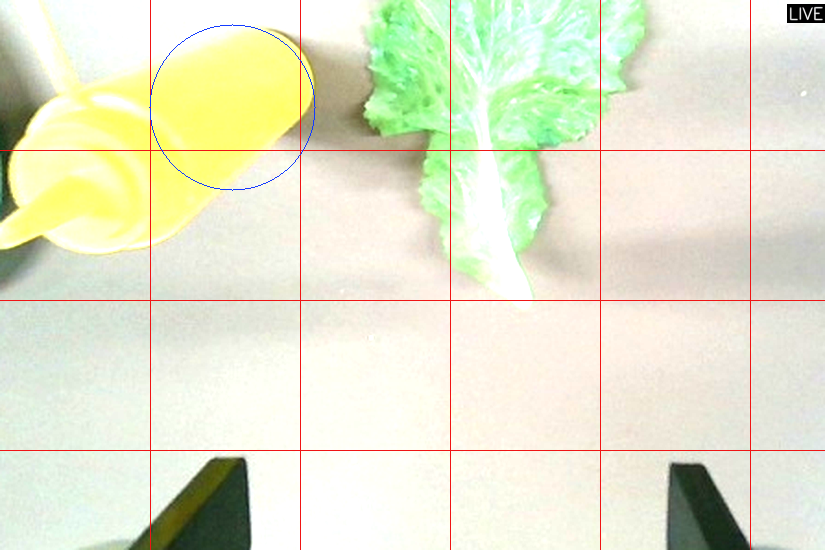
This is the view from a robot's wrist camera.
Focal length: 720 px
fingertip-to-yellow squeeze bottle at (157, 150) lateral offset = Left 0.09 m.
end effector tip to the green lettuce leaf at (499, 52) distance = 0.19 m.
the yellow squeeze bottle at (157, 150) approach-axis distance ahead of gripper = 0.04 m.
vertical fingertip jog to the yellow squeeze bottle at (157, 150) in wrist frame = Up 0.07 m.
